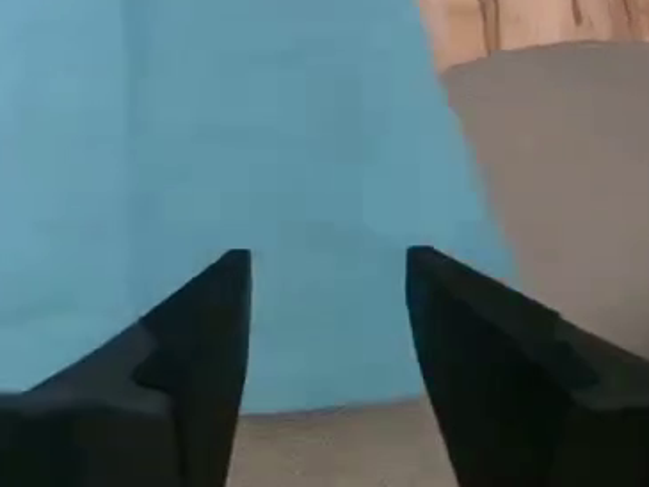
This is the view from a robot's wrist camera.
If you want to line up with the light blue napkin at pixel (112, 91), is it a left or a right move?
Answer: Confirmed: left.
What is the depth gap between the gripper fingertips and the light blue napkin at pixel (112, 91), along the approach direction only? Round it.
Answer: Estimated 5 in.
